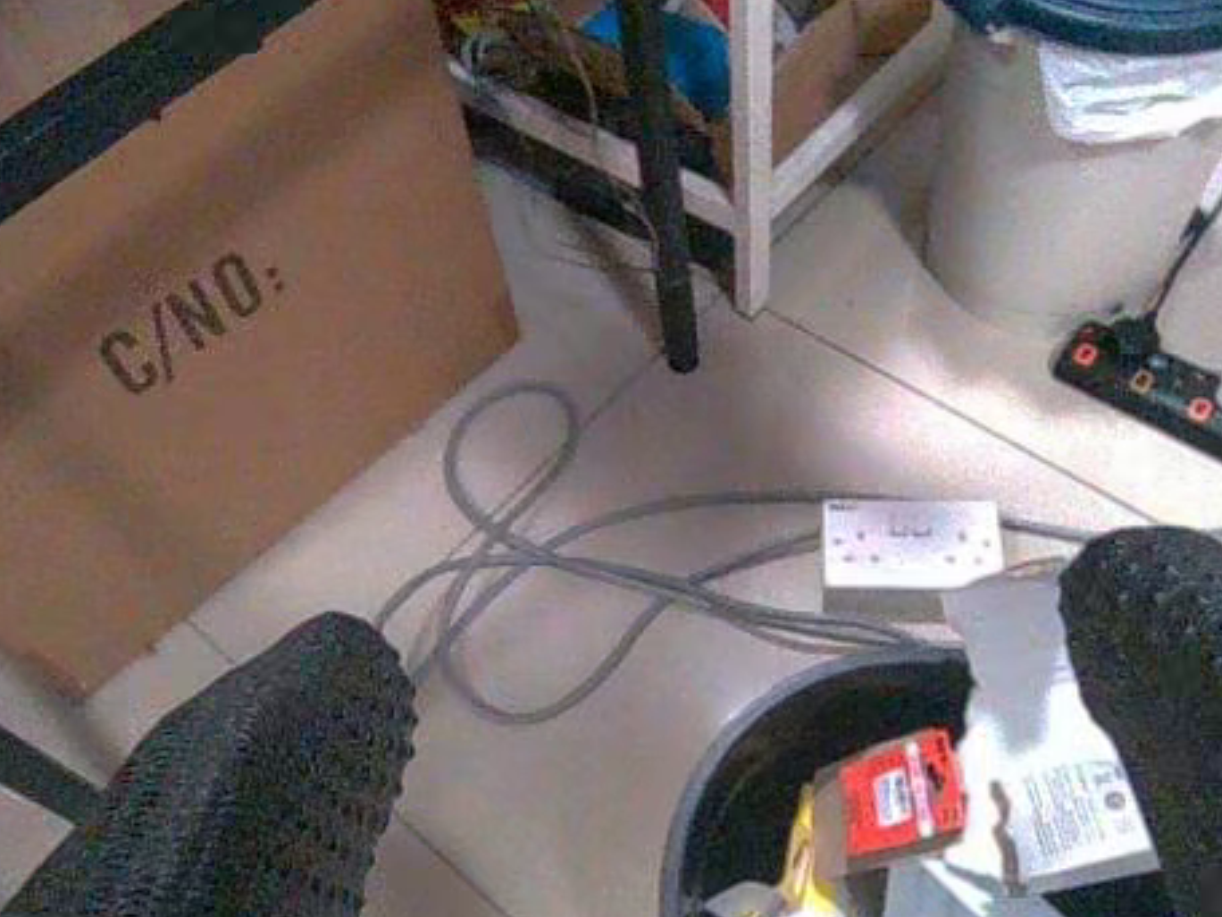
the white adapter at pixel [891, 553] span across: 10 centimeters
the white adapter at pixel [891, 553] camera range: 86 centimeters
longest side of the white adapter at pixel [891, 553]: 14 centimeters
